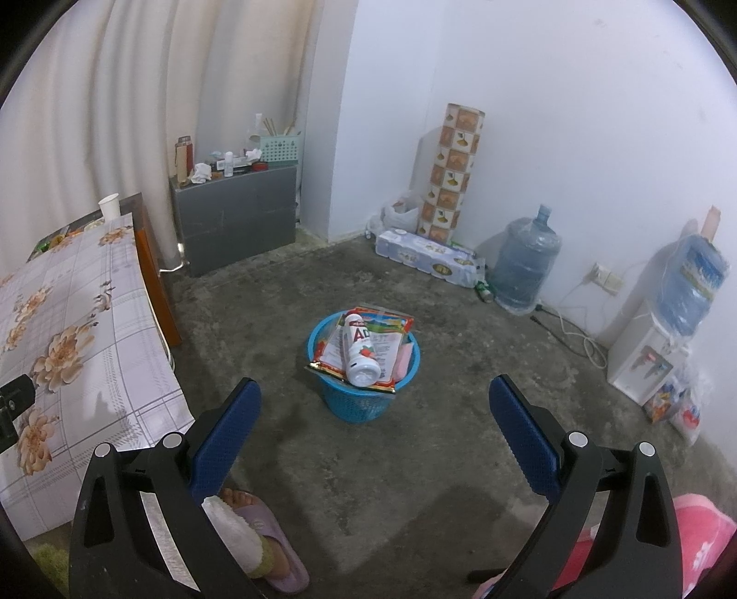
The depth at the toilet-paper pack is 131.9cm.
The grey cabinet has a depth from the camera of 108.0cm.
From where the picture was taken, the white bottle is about 48.2cm away.
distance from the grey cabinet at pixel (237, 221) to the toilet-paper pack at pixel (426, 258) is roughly 87.5cm
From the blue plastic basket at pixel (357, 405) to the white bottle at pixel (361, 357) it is 19.1cm.
